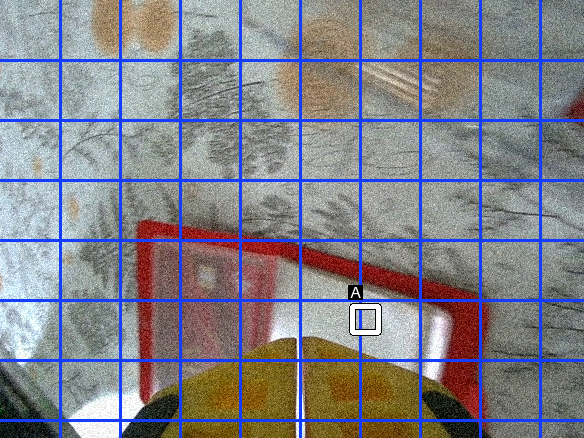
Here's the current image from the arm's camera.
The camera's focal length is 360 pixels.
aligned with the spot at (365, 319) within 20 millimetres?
no

